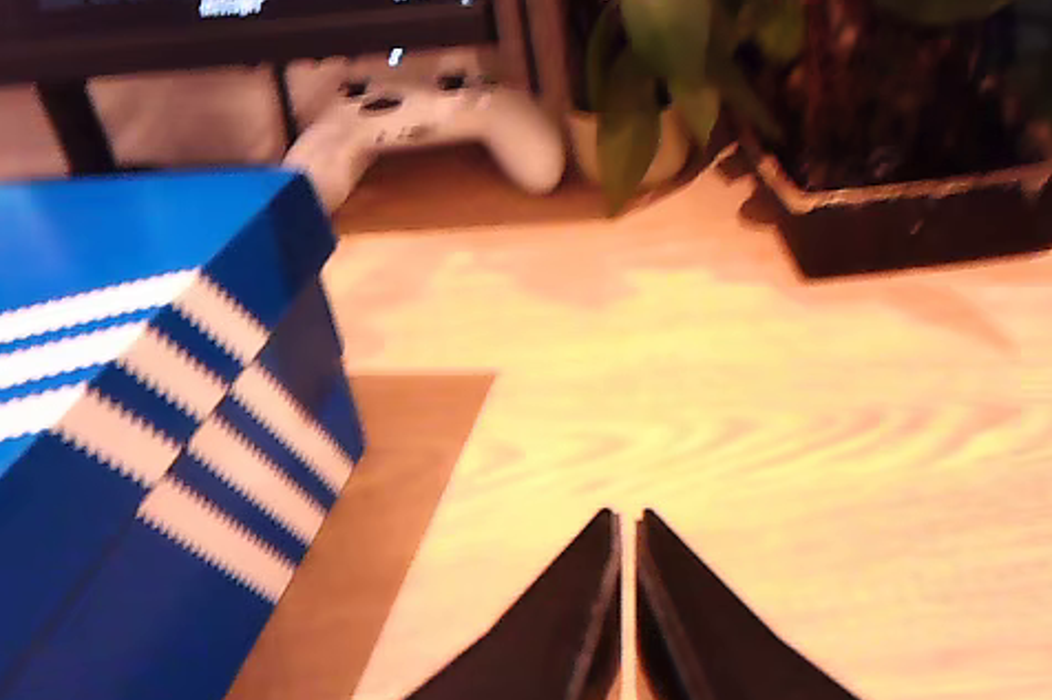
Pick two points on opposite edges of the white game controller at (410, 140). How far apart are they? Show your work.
True span ≈ 15.1 cm
Edges: (289, 150), (558, 128)
Span in pixels = √((558 - 289)² + (150 - 128)²) = 270 px
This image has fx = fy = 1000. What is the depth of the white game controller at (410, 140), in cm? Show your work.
Depth = focal length × true span / span in pixels = 1000 × 15.1 / 270 = 55.9 cm
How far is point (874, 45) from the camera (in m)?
0.469
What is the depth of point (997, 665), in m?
0.275
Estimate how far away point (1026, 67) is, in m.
0.484
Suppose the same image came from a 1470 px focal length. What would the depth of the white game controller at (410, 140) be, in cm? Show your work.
Depth = focal length × true span / span in pixels = 1470 × 15.1 / 270 = 82.2 cm
